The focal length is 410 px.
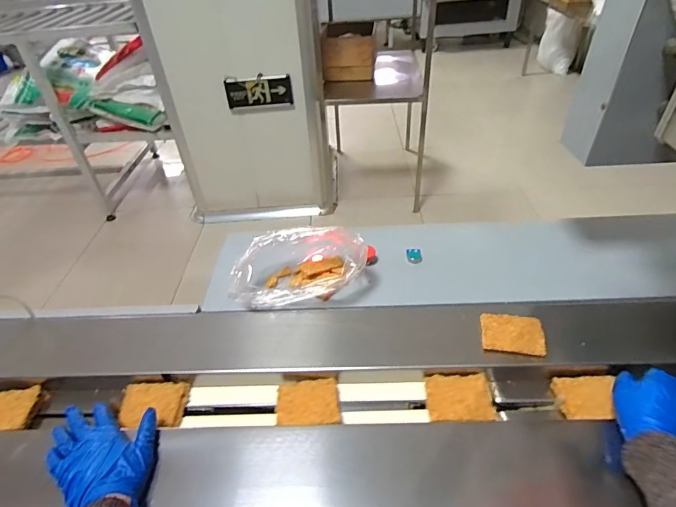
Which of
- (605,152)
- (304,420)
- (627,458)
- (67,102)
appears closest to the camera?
(627,458)

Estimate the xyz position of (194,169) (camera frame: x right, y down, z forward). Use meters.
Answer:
(-0.761, -0.445, 2.169)

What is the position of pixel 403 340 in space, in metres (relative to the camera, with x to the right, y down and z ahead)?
(0.109, 0.144, 0.688)

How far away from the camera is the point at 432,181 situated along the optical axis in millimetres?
2443

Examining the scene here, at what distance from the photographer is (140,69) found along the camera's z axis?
77.28 inches

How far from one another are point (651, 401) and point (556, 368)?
134 millimetres

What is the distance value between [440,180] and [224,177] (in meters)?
1.25

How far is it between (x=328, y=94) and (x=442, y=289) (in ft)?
5.29

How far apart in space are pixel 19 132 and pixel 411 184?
6.734 feet

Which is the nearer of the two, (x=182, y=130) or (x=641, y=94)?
(x=641, y=94)

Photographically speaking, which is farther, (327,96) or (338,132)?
(338,132)

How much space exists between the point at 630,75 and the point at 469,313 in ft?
1.38

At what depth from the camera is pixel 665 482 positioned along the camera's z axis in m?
0.42

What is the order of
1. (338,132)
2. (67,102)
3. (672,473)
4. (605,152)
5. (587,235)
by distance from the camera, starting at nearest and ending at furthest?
1. (672,473)
2. (605,152)
3. (587,235)
4. (67,102)
5. (338,132)

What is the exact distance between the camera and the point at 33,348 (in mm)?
723

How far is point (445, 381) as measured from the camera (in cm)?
61.9

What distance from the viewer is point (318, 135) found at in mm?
2063

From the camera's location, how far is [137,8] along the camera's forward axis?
5.527 feet

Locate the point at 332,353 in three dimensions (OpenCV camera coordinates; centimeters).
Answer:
(-1.0, 16.7, 69.2)

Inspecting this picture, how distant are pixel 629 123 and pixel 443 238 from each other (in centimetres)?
38.5

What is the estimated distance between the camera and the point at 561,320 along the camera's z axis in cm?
87.6

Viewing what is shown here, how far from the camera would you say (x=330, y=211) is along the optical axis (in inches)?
91.89

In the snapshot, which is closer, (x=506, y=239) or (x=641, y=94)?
(x=641, y=94)
